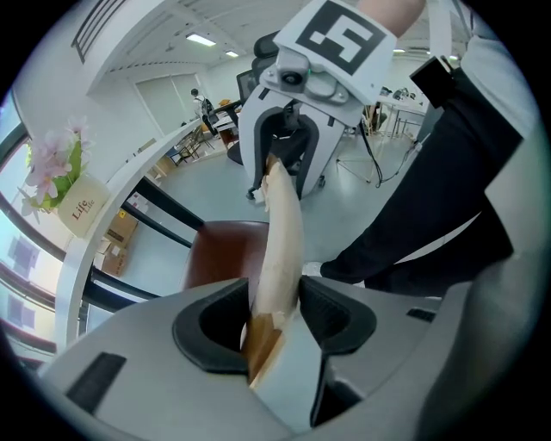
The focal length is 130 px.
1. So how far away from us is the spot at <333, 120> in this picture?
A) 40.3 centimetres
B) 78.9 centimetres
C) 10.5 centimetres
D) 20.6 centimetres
C
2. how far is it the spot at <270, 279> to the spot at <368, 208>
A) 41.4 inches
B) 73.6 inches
A
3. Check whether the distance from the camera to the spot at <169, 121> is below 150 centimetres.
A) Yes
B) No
B
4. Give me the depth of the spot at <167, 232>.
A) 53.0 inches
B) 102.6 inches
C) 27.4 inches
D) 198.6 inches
C
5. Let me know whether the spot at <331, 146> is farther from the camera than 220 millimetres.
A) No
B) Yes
A
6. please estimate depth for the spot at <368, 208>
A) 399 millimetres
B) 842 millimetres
B
